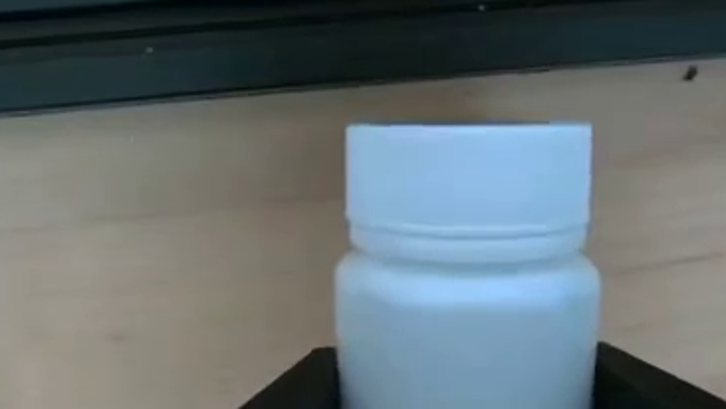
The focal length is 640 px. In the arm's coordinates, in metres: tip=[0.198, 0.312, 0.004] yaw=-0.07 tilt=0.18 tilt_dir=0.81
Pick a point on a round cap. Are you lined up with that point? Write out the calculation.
Round cap: at (445, 179)
Spot straight below the gripper: (455, 365)
Offset right in the image ~ -0.006 m
Offset up in the image ~ 0.034 m
Image right, in the arm's axes = (cos(yaw), sin(yaw)) = (cos(-0.07), sin(-0.07)) = (0.998, -0.070)
Image up, in the arm's axes = (-sin(yaw), cos(yaw)) = (0.070, 0.998)
Move = offset right * image right + offset up * image up = -0.006 * (0.998, -0.070) + 0.034 * (0.070, 0.998) = (-0.004, 0.034) m
Goal = tip + move = (0.198, 0.312) + (-0.004, 0.034) = (0.194, 0.346) m
Length of the move = sqrt((-0.004)**2 + 0.034**2) = 0.034 m
Lined up (within 0.02 m)? 0.034 >= 0.02, so no
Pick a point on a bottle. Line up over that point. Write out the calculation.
Bottle: at (467, 278)
Spot straight below the gripper: (455, 365)
Offset right in the image ~ -0.003 m
Offset up in the image ~ 0.021 m
Image right, in the arm's axes = (cos(yaw), sin(yaw)) = (cos(-0.07), sin(-0.07)) = (0.998, -0.070)
Image up, in the arm's axes = (-sin(yaw), cos(yaw)) = (0.070, 0.998)
Move = offset right * image right + offset up * image up = -0.003 * (0.998, -0.070) + 0.021 * (0.070, 0.998) = (-0.002, 0.021) m
Goal = tip + move = (0.198, 0.312) + (-0.002, 0.021) = (0.196, 0.333) m
Length of the move = sqrt((-0.002)**2 + 0.021**2) = 0.021 m
Lined up before moving (within 0.02 m)? 0.021 >= 0.02, so no
